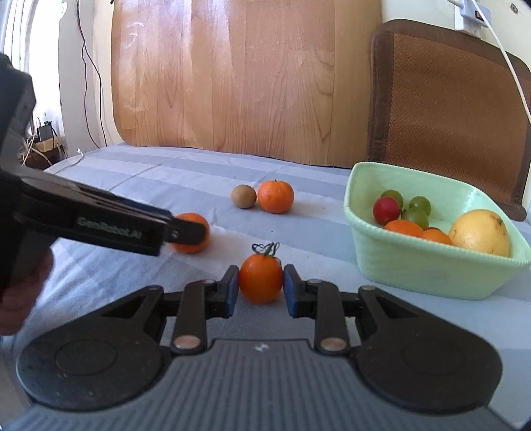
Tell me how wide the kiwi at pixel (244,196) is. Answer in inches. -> 1.2 inches
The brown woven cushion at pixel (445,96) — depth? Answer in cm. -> 30.9 centimetres
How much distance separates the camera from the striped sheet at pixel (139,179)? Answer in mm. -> 369 millimetres
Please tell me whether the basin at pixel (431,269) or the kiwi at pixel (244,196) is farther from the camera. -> the kiwi
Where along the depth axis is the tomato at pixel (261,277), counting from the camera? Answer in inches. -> 5.0 inches
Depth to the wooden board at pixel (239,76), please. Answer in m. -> 0.448 metres
